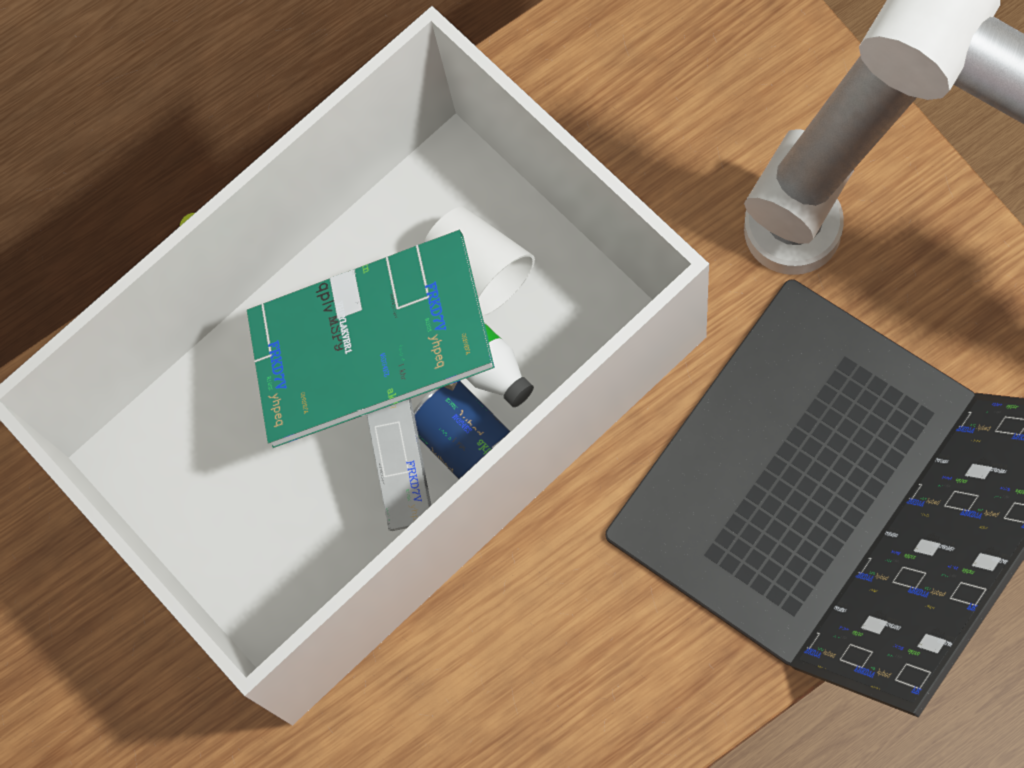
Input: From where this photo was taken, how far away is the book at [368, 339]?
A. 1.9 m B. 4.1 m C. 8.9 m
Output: A
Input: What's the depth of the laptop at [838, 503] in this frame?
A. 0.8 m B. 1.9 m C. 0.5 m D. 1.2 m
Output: B
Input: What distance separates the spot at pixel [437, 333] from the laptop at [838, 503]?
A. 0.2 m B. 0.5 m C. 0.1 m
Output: B
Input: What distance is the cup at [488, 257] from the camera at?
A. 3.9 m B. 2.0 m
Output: B
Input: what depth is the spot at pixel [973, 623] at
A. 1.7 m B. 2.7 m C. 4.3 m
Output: A
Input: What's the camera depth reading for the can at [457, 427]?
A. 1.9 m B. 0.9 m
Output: A
